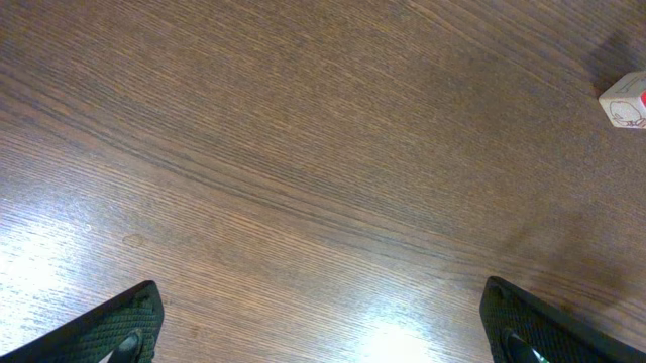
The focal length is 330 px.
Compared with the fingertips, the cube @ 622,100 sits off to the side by 214 millimetres right.
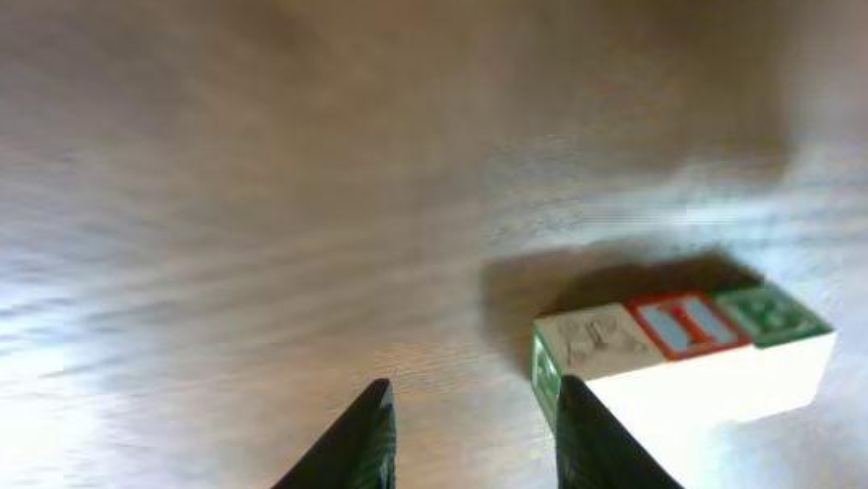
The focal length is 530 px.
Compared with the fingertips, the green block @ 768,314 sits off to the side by 94 millimetres right.
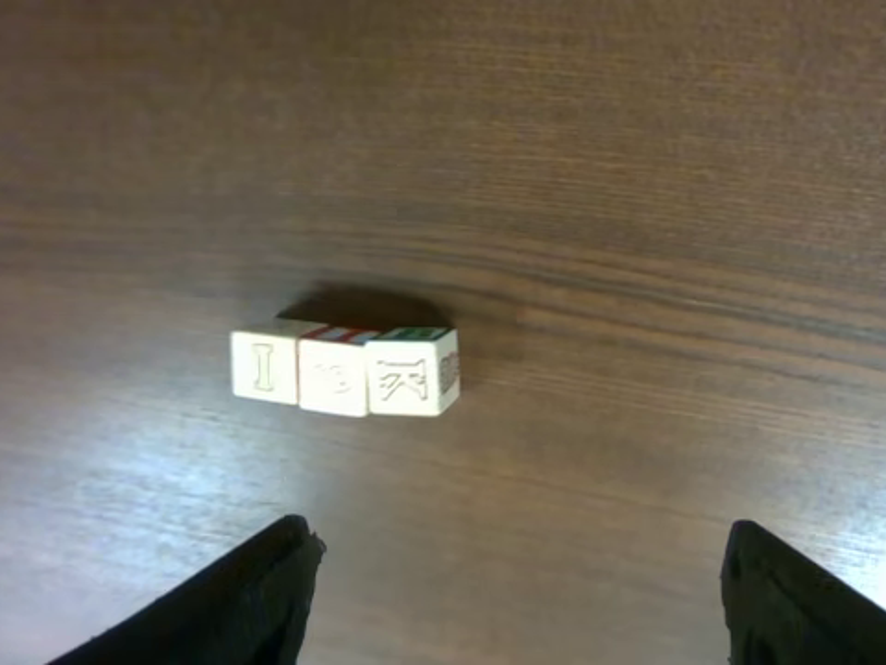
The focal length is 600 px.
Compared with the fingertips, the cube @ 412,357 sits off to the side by 41 millimetres left.
